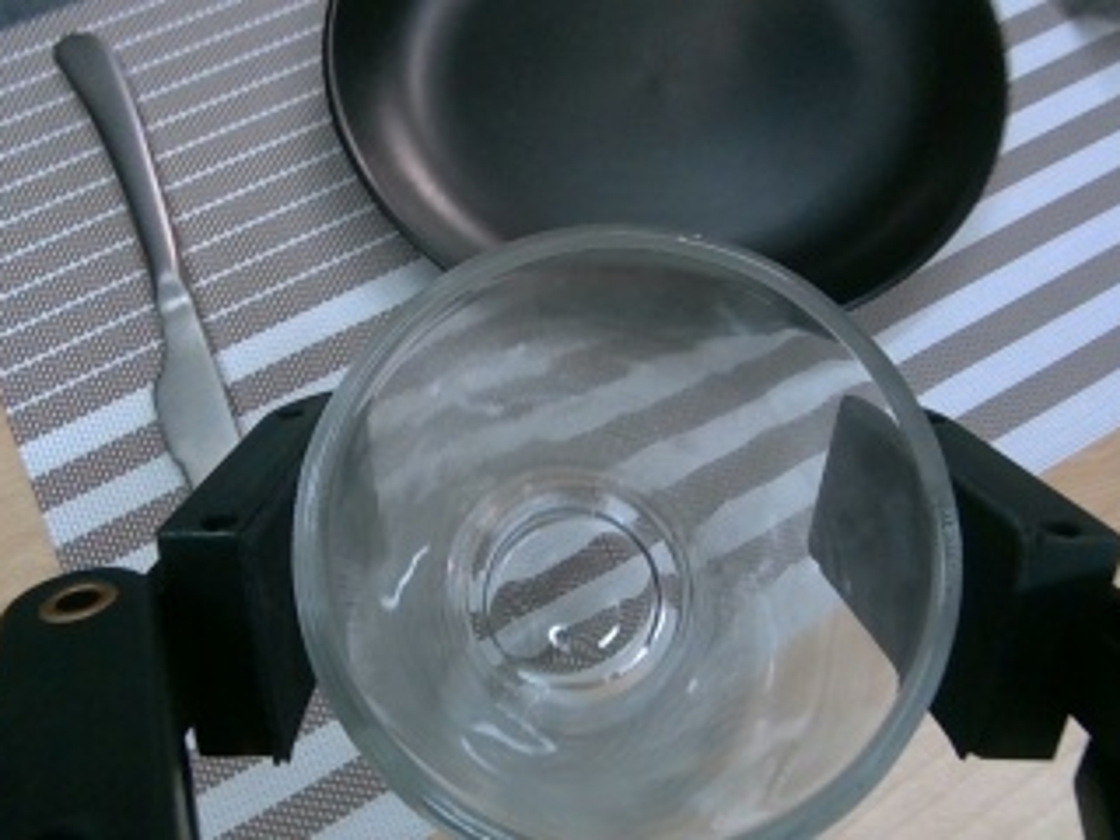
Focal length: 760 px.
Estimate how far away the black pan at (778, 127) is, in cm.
22.6
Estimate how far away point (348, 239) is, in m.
0.243
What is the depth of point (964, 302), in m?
0.237
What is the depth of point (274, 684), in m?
0.076
